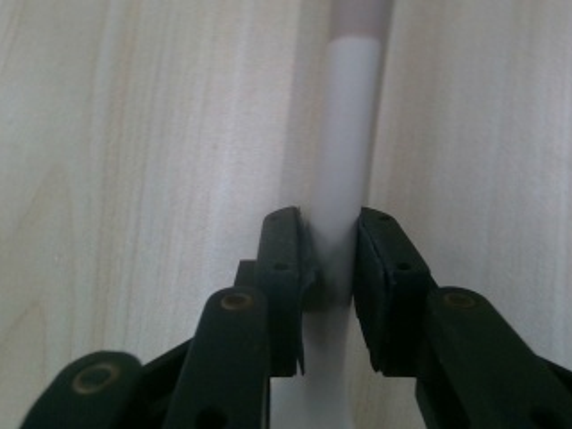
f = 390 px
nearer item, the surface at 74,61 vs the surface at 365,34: The surface at 365,34.
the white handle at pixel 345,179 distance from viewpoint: 9.4 centimetres.
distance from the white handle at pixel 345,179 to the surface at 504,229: 5.5 centimetres.
